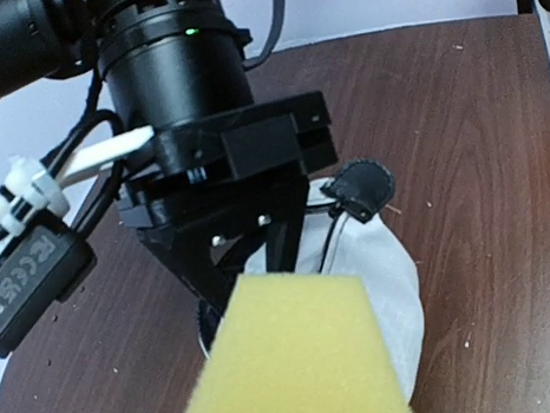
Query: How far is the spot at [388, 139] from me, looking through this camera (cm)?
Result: Roughly 38.7 centimetres from the viewpoint.
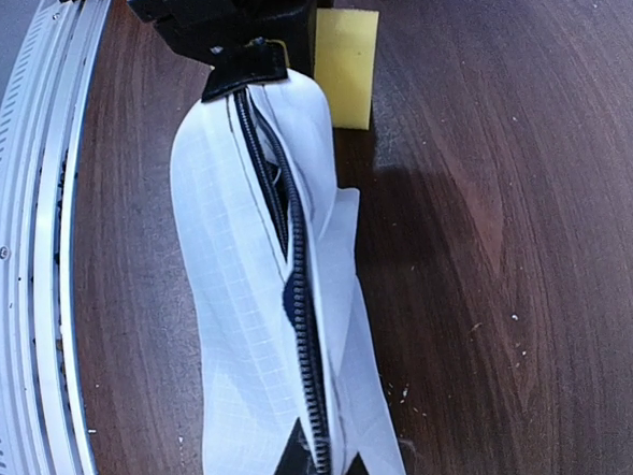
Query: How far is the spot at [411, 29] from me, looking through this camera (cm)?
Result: Roughly 23.8 centimetres from the viewpoint.
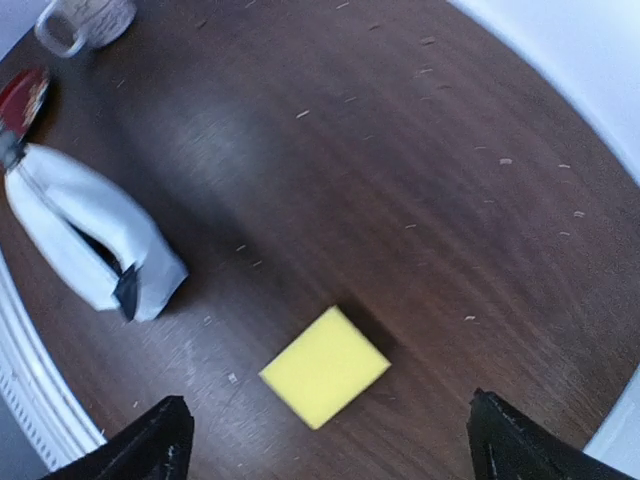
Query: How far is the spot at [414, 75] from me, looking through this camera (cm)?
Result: Roughly 35.1 centimetres from the viewpoint.
